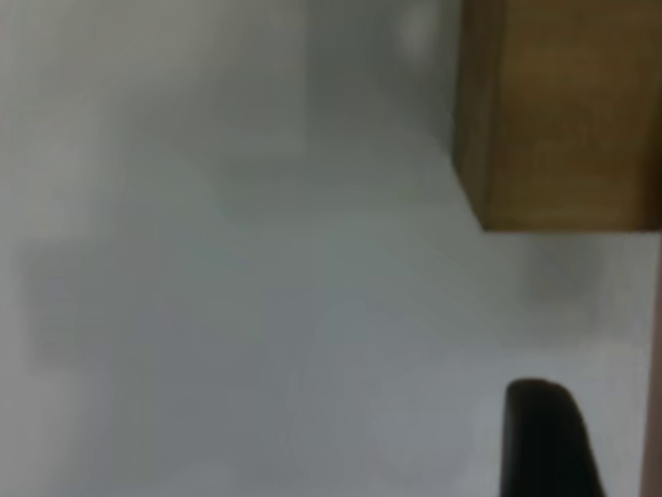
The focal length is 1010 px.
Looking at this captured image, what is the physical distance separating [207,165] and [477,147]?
4.8 centimetres

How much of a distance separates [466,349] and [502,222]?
2.00 inches

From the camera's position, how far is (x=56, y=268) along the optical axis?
169mm

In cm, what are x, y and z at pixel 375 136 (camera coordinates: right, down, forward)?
(0.7, -1.8, 16.3)

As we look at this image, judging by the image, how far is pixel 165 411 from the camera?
17.9 cm

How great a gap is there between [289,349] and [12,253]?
0.048m

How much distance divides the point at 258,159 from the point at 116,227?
2.6 centimetres

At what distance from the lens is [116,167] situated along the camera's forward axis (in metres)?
0.163

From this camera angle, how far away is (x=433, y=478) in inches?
7.30

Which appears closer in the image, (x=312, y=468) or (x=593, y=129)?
(x=593, y=129)

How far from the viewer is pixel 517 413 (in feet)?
0.369

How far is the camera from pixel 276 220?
16.7 centimetres

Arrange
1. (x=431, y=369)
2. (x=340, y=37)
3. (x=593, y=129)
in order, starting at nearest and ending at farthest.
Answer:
(x=593, y=129)
(x=340, y=37)
(x=431, y=369)

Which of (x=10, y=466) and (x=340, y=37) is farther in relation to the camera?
(x=10, y=466)

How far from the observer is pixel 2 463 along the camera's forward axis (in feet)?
0.596

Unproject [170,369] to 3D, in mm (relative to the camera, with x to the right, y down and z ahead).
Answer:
(-27, 21, 176)

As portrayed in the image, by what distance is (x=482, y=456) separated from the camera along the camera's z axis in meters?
0.184

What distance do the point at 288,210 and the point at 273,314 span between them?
19 millimetres

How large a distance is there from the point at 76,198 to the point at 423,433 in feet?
0.239

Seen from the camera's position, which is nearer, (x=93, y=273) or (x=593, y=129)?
(x=593, y=129)

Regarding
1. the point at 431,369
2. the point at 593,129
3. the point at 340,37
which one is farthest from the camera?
the point at 431,369

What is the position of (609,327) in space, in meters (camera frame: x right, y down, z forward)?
(0.049, 0.014, 0.176)

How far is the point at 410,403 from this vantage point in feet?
0.590
